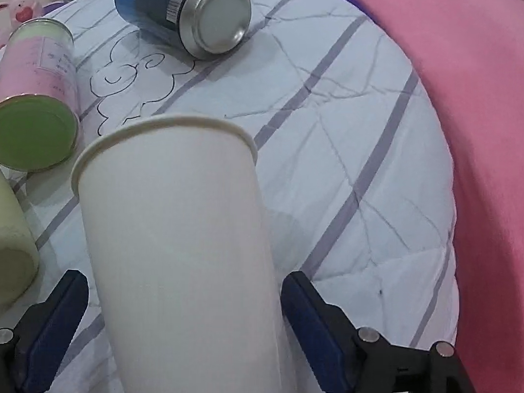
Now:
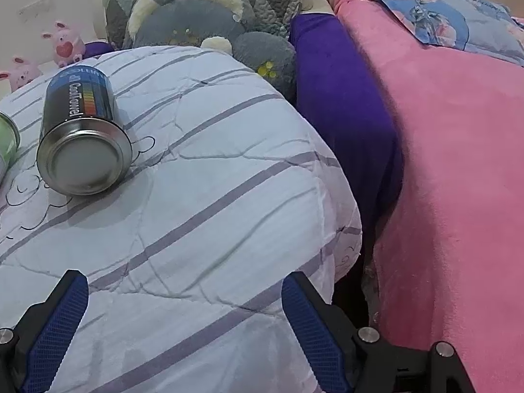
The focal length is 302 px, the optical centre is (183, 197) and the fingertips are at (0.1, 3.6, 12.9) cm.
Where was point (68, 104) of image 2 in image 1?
out of view
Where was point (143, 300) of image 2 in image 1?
[340, 103]
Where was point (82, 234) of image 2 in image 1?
[237, 80]
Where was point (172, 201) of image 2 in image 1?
[304, 44]
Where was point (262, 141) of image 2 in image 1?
[336, 7]
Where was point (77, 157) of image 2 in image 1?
[220, 13]
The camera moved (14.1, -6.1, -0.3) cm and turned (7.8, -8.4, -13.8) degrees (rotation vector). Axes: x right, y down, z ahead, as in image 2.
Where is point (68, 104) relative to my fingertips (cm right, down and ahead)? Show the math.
Match in image 1: out of view, so can't triangulate
Estimated depth ≈ 18.2 cm
Right of the camera ≈ -7.6 cm
Down from the camera ≈ -6.1 cm
From the fingertips = (right, down, depth) - fingertips = (-7.6, -6.1, 18.2) - (0.1, 3.6, 12.9) = (-7.7, -9.7, 5.3) cm
Between the fingers? no
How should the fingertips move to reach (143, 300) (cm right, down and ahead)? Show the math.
Match in image 1: (340, 103)
Lens distortion: too large to triangulate
Estimated depth ≈ 14.4 cm
Right of the camera ≈ -2.0 cm
Down from the camera ≈ 5.2 cm
From the fingertips = (right, down, depth) - fingertips = (-2.0, 5.2, 14.4) - (0.1, 3.6, 12.9) = (-2.1, 1.6, 1.5) cm
Between the fingers? no
